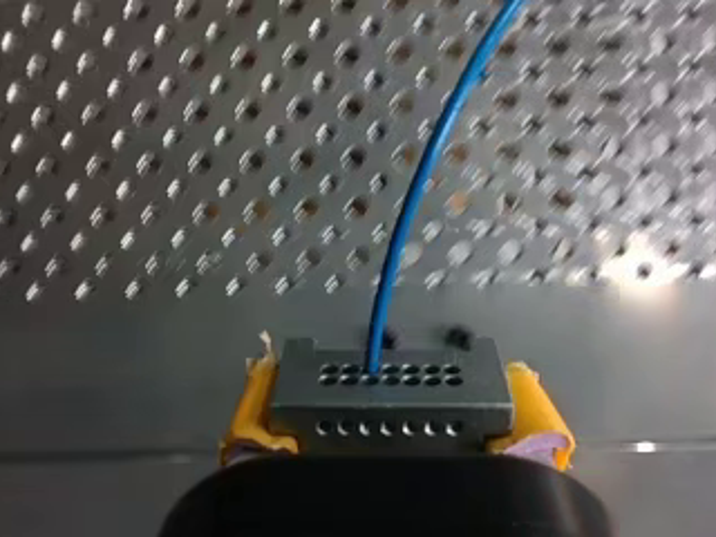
point (x=661, y=74) distance to camera ... 10.1 inches.
measured distance point (x=667, y=316) to point (x=455, y=25) ... 5.5 inches.
estimated depth of point (x=667, y=316) ... 10.3 inches.
point (x=157, y=97)–point (x=661, y=74) distance ... 7.6 inches.
point (x=157, y=97) depth estimate ... 10.5 inches.
